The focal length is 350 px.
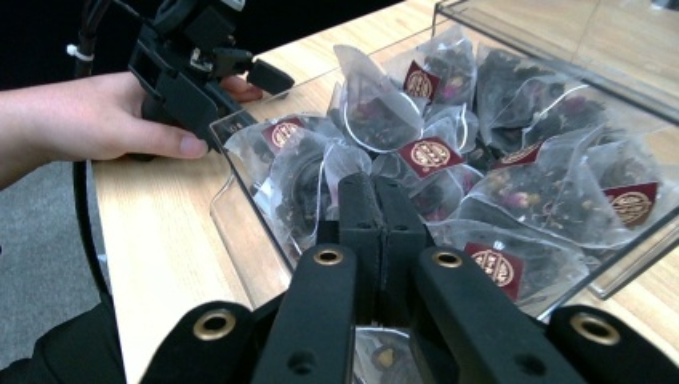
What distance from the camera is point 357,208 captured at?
3.68 inches

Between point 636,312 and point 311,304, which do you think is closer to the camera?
point 311,304

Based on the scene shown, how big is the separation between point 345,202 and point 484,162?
0.304ft

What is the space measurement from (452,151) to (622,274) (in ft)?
0.467

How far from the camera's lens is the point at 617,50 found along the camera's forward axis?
0.999 feet

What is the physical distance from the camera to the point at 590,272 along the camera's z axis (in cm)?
12.1

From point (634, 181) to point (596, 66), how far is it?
24.8 cm

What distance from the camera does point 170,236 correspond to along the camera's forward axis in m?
0.246

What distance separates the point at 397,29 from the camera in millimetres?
403

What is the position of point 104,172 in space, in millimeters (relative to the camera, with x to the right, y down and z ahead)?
(-199, -18, 294)

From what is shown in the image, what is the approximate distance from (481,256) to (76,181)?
15.17 inches

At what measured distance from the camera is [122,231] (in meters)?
0.252

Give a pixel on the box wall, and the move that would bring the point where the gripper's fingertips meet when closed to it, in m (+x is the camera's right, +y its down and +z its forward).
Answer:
[241,232], offset (-0.077, 0.020, 0.130)

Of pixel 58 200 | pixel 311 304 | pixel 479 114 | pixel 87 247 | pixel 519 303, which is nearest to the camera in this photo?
pixel 311 304

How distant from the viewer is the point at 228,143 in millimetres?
168

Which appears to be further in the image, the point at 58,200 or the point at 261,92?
the point at 58,200

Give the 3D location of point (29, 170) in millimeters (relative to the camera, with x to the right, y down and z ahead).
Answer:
(-244, -18, 273)

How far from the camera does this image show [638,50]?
0.989ft
